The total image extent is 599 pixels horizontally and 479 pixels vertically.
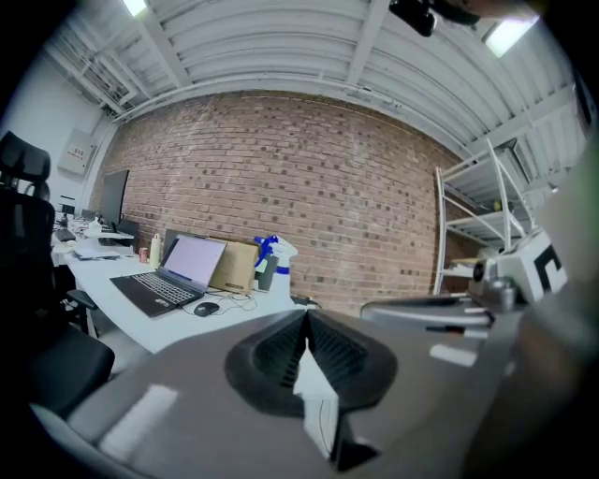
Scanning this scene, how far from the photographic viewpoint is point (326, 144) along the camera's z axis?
3.147 ft

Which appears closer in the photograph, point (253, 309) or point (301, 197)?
point (253, 309)

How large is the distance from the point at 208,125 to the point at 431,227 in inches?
85.79

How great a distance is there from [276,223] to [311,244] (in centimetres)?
26.6

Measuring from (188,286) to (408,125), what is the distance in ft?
7.26

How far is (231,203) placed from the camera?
90.1 cm

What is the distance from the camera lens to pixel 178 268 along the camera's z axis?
1.764 ft

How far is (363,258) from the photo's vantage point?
92.7 centimetres

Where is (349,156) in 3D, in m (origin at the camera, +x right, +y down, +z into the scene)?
(0.377, -0.637, 0.964)

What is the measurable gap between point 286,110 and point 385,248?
54.41 inches

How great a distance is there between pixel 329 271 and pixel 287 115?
1.29m

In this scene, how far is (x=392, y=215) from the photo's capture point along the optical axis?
95.8 cm

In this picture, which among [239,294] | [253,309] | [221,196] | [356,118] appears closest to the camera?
[253,309]

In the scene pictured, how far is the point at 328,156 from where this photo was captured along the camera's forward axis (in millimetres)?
954

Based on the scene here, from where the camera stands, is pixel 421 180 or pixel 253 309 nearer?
pixel 253 309

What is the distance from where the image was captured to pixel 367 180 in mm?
961

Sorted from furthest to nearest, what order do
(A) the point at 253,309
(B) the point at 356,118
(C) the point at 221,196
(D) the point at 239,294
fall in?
(B) the point at 356,118
(C) the point at 221,196
(D) the point at 239,294
(A) the point at 253,309

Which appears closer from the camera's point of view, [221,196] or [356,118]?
[221,196]

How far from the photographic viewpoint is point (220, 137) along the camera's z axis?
920mm

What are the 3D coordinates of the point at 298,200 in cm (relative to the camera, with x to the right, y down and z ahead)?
(-1.6, -25.9, 92.5)

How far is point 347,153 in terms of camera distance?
96.5 centimetres

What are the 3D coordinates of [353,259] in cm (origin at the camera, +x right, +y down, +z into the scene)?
(35.9, 13.9, 92.3)

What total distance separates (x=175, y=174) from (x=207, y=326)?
124.7 cm
